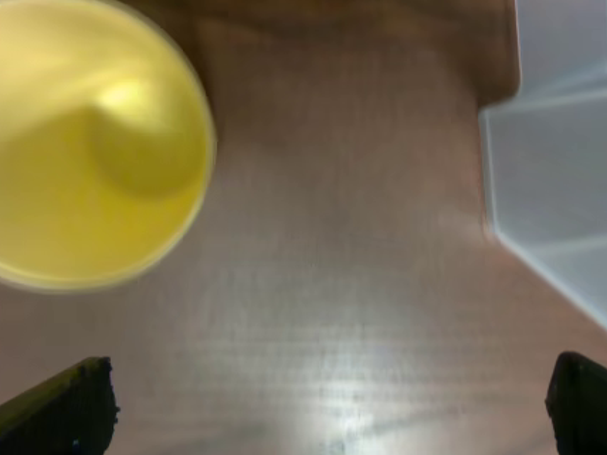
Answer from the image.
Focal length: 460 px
- To reach the yellow cup, how far do I go left or right, up or down, forward or back, in centimeters?
- 9.6 centimetres to the left / 2.6 centimetres up / 9.0 centimetres forward
